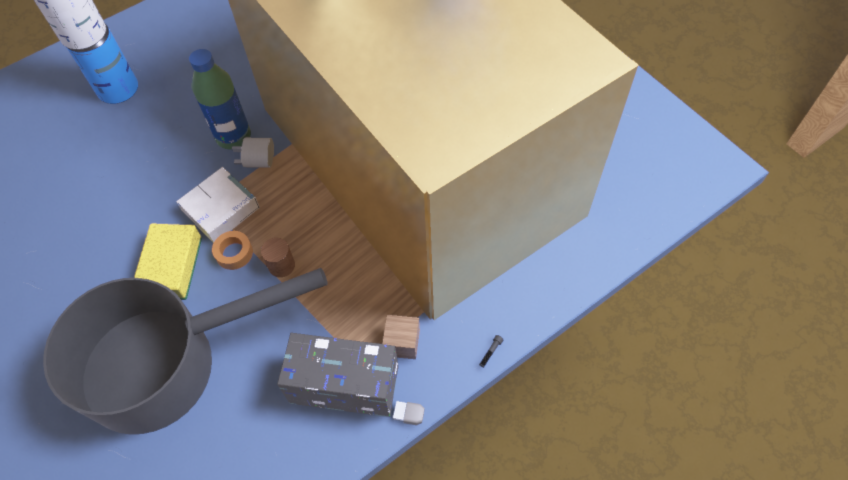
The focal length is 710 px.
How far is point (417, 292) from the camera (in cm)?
90.9
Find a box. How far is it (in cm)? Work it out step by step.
Position in the image: (339, 374)
Opposite edges: (282, 366), (395, 381)
Size in pixels = √((395 - 282)² + (381 - 366)²) = 114 px
Physical size ≈ 13.3 cm
Depth = focal length · physical size / size in pixels = 710 · 13.3 / 114 = 82.8 cm
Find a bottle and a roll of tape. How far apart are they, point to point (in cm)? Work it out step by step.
Bottle: at (218, 101), depth ≈ 98.7 cm
Roll of tape: at (236, 259), depth ≈ 96.2 cm
Offset across the image ≈ 22.2 cm
Depth offset = 98.7 - 96.2 = 2.5 cm
Total distance = √(offset across the image² + depth offset²) = √(22.2² + 2.5²) = 22.3 cm
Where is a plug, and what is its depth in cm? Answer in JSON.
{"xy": [409, 413], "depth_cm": 85.7}
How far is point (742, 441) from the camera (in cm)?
168.8
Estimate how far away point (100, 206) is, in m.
1.03
